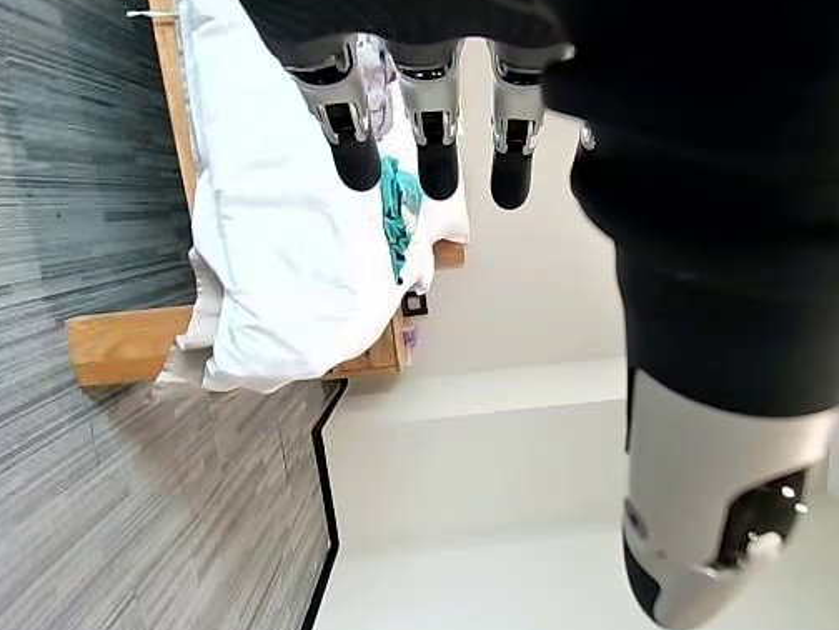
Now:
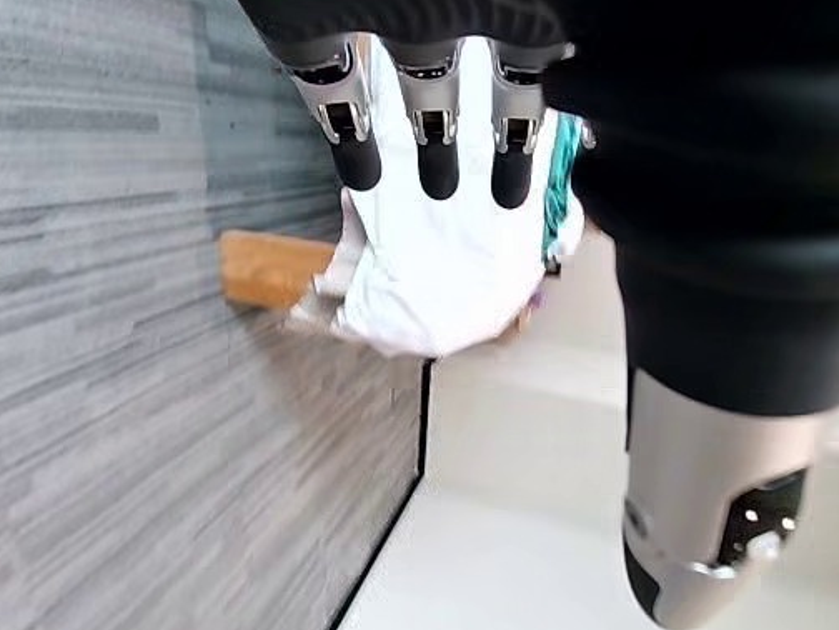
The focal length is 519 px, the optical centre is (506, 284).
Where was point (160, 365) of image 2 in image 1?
[21, 465]
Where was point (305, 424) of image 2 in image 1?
[194, 508]
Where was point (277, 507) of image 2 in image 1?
[180, 603]
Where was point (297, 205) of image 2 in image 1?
[139, 286]
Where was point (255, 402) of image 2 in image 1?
[134, 492]
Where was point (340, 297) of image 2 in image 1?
[207, 347]
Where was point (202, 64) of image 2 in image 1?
[20, 162]
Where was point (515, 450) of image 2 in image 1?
[426, 488]
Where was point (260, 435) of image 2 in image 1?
[146, 527]
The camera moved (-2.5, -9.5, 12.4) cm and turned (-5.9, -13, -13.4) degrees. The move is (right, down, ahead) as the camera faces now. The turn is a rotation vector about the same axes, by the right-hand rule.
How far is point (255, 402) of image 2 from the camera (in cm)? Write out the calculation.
In image 1: (134, 492)
Lens distortion: small
Corrected for the turn = (134, 492) rotated by (5.9, 13, 13.4) degrees = (270, 346)
Parallax in y = 346 - 402 = -56 px
Pixels from centre = 346 - 284 = 62 px
Depth = (focal length * move down - pixels from centre * move ahead) / parallax = (519 * (-9.5) - 62 * 12.4) / (-56) = (-4930.5 - 768.8) / (-56) = -5699.3 / (-56) = 101.8 cm
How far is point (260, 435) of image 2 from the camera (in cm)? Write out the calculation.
In image 1: (146, 527)
Lens distortion: small
Corrected for the turn = (146, 527) rotated by (5.9, 13, 13.4) degrees = (274, 377)
Parallax in y = 377 - 435 = -58 px
Pixels from centre = 377 - 284 = 93 px
Depth = (focal length * move down - pixels from centre * move ahead) / parallax = (519 * (-9.5) - 93 * 12.4) / (-58) = (-4930.5 - 1153.2) / (-58) = -6083.7 / (-58) = 104.9 cm
